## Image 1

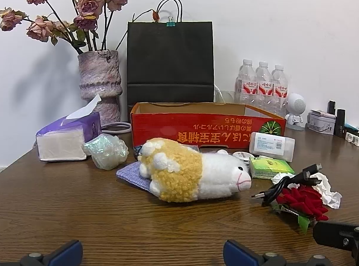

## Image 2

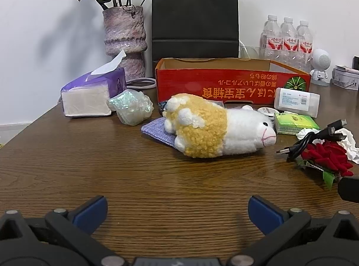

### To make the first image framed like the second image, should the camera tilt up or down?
Down.

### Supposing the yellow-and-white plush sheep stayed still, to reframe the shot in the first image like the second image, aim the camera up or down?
Down.

